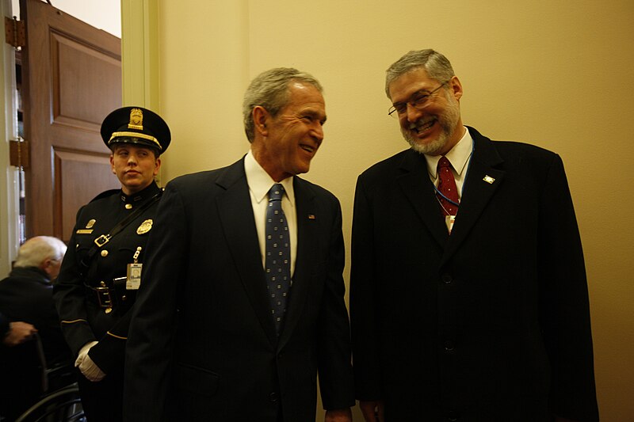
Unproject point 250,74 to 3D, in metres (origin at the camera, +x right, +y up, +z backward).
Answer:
(-0.35, 0.71, -2.07)

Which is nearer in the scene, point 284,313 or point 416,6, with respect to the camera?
point 284,313

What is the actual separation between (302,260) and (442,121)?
0.70m

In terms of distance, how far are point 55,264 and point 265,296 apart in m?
1.76

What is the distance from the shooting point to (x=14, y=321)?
2.06 metres

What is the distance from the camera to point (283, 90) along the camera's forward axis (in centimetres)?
136

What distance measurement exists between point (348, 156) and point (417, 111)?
57cm

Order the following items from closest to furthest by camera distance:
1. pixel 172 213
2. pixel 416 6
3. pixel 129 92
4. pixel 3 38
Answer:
1. pixel 172 213
2. pixel 416 6
3. pixel 129 92
4. pixel 3 38

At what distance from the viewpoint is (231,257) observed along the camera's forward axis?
1259 millimetres

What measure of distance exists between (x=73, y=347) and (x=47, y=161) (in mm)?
1657

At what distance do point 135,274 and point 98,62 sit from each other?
84.9 inches

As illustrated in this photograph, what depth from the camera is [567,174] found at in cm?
171

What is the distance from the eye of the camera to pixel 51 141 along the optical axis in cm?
274

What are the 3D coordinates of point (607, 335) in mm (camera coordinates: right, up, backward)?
(1219, -522, -1660)

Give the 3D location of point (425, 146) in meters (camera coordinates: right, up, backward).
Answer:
(0.40, 0.24, -1.44)

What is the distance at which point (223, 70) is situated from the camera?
7.06 ft

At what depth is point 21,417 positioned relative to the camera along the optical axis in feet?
5.98

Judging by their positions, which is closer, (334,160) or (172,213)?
(172,213)

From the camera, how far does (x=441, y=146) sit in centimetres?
142

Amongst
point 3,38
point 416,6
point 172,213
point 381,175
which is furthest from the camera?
point 3,38

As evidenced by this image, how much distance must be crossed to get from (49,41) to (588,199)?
3404 millimetres

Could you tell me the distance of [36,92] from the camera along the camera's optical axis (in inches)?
106
